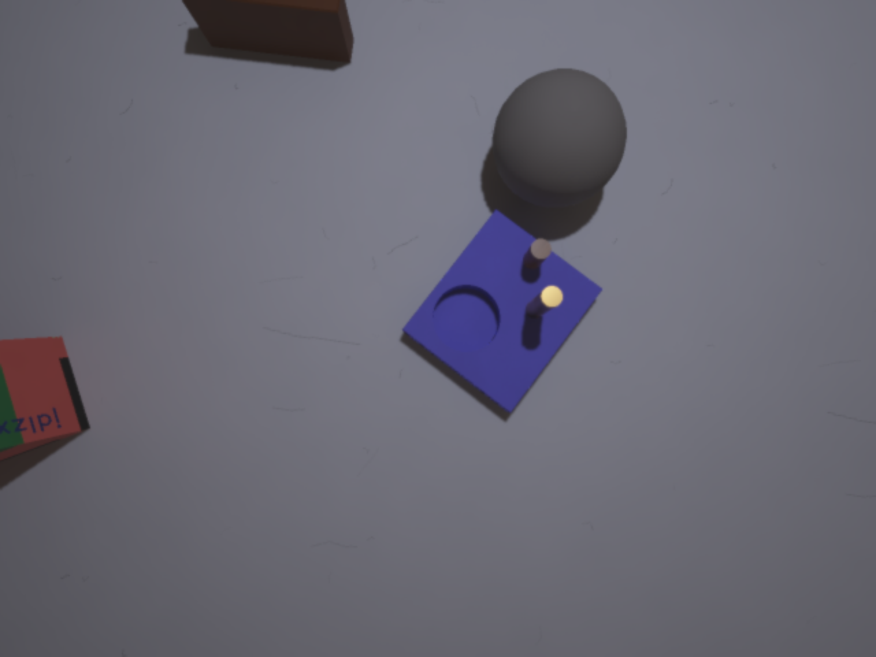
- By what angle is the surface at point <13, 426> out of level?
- 66 deg
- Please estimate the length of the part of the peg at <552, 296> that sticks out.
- 43 millimetres
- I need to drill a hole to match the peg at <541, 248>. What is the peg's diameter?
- 10 millimetres
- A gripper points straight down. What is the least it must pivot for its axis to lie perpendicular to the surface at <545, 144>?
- 36 deg
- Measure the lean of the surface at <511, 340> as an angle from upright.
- 90 deg
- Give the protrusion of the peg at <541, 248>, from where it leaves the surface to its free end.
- 24 millimetres
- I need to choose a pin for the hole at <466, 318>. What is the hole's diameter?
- 36 millimetres
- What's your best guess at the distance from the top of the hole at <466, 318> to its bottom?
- 10 millimetres
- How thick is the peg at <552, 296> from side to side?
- 10 millimetres
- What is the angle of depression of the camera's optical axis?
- 84 deg
